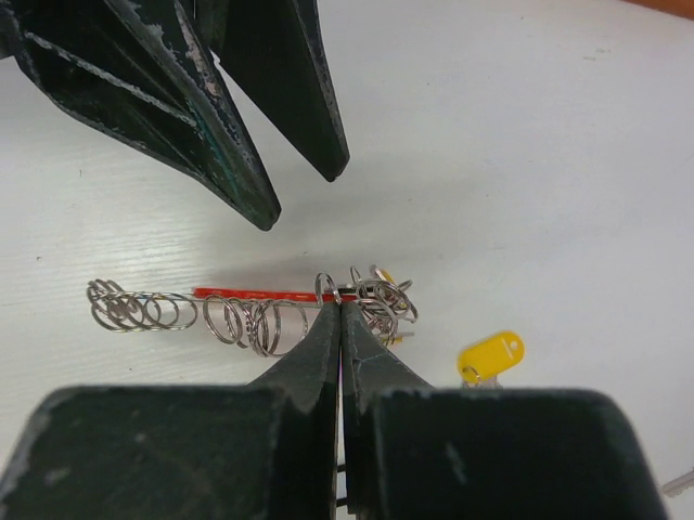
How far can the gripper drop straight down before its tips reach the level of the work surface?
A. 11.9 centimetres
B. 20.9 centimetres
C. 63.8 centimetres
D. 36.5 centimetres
A
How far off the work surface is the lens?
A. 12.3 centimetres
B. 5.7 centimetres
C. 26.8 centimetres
C
